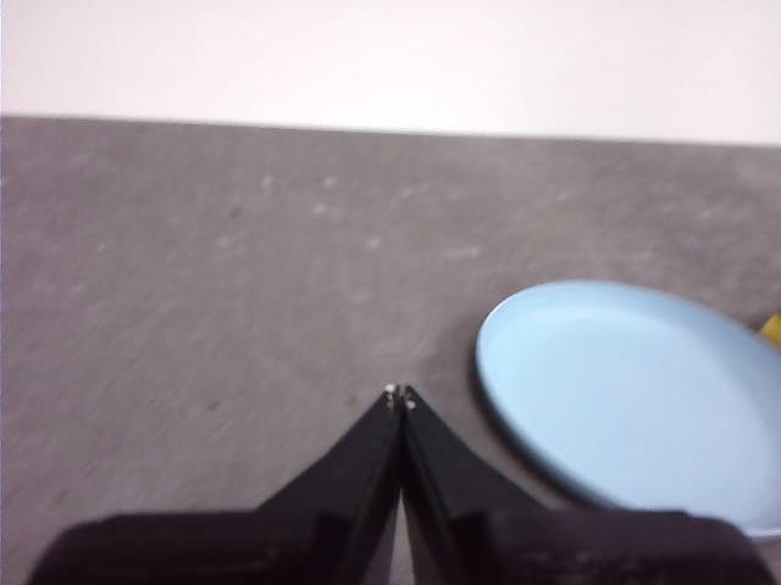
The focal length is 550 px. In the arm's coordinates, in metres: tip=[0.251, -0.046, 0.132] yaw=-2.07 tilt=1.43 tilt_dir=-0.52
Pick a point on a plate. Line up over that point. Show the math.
Plate: at (636, 402)
Spot straight below the gripper: below the picture
Offset right in the picture: about 0.153 m
Offset up in the picture: about 0.156 m
Picture right, in the arm's axes = (cos(yaw), sin(yaw)) = (cos(-2.07), sin(-2.07)) = (-0.479, -0.878)
Picture up, in the arm's axes = (-sin(yaw), cos(yaw)) = (0.878, -0.479)
Move = offset right * picture right + offset up * picture up = 0.153 * (-0.479, -0.878) + 0.156 * (0.878, -0.479) = (0.064, -0.209) m
Target = tip + move = (0.251, -0.046) + (0.064, -0.209) = (0.315, -0.255) m
Length of the move = sqrt(0.064^2 + (-0.209)^2) = 0.219 m
Lined up before moving (within 0.02 m)? 0.219 >= 0.02, so no
